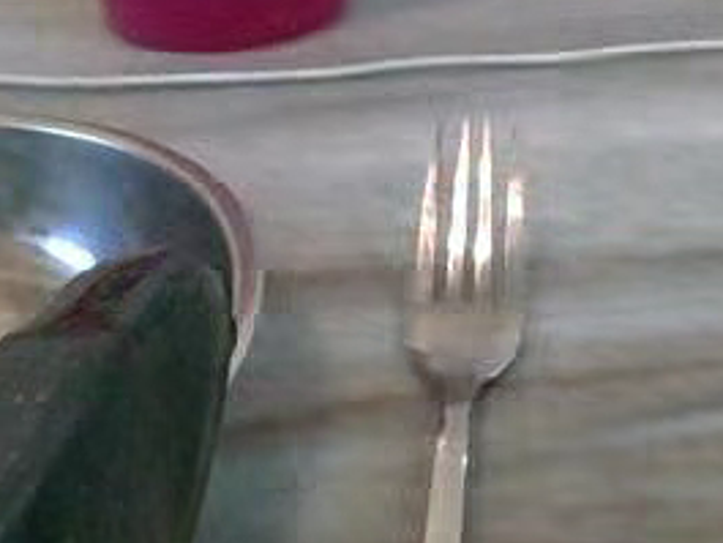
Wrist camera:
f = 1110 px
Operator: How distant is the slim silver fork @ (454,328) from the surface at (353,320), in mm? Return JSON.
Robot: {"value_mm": 22}
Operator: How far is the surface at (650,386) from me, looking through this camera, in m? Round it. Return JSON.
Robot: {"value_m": 0.20}
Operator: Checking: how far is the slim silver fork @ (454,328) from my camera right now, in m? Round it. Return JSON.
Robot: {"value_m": 0.22}
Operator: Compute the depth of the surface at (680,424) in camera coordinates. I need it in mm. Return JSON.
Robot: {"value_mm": 195}
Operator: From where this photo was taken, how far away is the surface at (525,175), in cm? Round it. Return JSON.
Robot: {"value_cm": 27}
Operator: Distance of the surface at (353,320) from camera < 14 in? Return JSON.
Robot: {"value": true}
